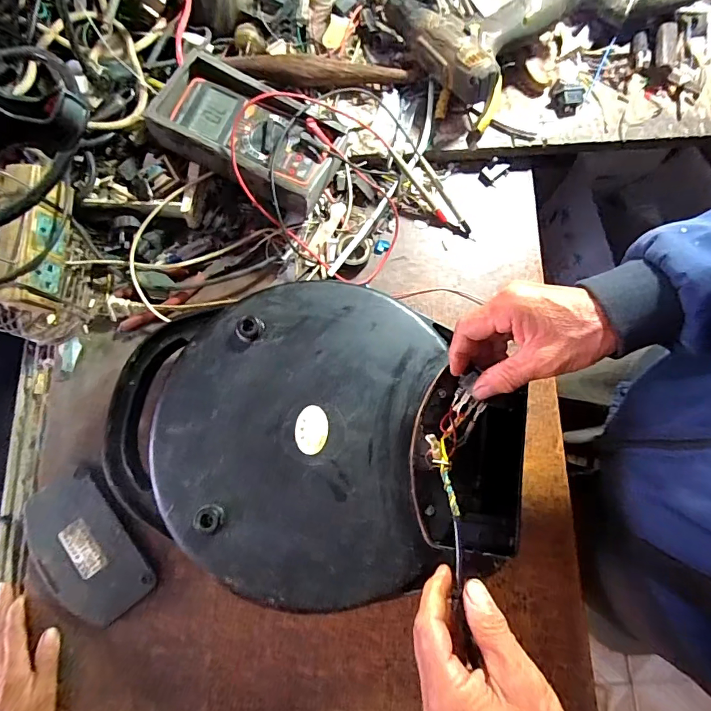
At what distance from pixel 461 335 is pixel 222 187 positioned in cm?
38.6

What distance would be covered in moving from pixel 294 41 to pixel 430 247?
0.345 m

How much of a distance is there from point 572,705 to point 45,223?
0.717 metres

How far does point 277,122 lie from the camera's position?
51.4 centimetres

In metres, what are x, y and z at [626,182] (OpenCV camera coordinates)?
(0.821, -0.524, 1.324)

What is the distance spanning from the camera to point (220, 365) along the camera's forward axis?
1.399 ft

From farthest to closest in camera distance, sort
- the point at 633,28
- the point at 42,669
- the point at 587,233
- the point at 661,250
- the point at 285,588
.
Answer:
the point at 587,233
the point at 633,28
the point at 42,669
the point at 285,588
the point at 661,250

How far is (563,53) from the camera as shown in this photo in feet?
1.885

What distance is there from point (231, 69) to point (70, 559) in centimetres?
57.6

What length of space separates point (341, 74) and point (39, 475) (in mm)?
598

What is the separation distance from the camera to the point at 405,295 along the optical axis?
1.779 feet

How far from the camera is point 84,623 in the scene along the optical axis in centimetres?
46.4

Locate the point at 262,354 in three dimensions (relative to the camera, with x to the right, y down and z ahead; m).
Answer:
(-0.092, -0.001, 0.431)

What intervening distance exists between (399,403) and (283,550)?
0.556ft

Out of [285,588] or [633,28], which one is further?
[633,28]

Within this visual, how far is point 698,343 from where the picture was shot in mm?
306

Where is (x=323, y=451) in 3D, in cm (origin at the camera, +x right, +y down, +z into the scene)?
(-3.0, 8.9, 40.3)

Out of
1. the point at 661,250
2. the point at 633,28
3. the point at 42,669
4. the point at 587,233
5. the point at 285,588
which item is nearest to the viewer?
the point at 661,250

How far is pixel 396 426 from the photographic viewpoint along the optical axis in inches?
16.24

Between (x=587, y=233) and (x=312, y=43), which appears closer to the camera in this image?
(x=312, y=43)

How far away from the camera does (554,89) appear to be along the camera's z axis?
551 mm

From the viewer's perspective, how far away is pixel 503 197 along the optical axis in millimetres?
582
